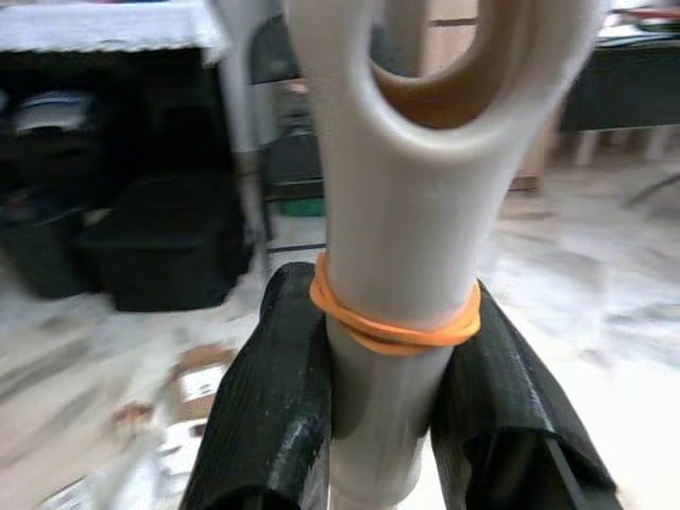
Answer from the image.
[INFO] distance from camera to the spot at (109, 425): 95.7 centimetres.
[INFO] which farther the spot at (350, 145) vs the spot at (119, 415): The spot at (119, 415).
[INFO] depth reading for the spot at (563, 398): 6.5 centimetres.
[INFO] the spot at (136, 479) or the spot at (417, 378) farther away: The spot at (136, 479).
[INFO] the spot at (324, 269) z-depth: 6.2 centimetres.
[INFO] real distance the spot at (119, 415) to the spot at (324, 269): 107.8 centimetres.
